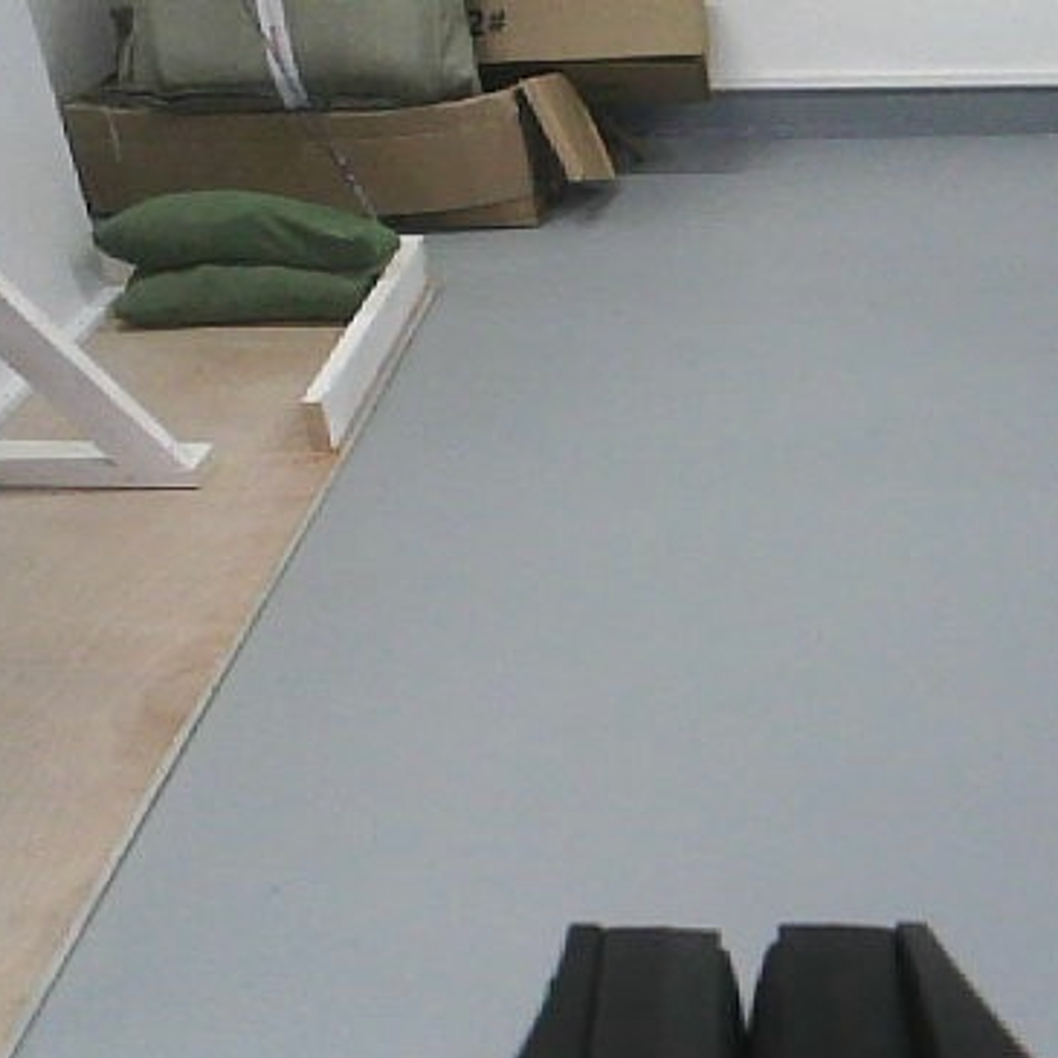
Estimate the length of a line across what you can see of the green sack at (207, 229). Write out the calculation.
Actual size ≈ 47.4 cm
Edge pixels: (100, 228), (392, 233)
Size in pixels = √((392 − 100)² + (233 − 228)²) = 292 px
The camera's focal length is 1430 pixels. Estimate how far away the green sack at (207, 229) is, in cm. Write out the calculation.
Distance = focal length × actual size / size in pixels = 1430 × 47.4 / 292 = 232.1 cm
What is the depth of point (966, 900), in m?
1.35
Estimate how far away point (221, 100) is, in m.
2.67
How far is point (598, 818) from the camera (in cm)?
145.0
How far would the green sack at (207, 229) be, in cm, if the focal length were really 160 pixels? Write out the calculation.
Distance = focal length × actual size / size in pixels = 160 × 47.4 / 292 = 26.0 cm
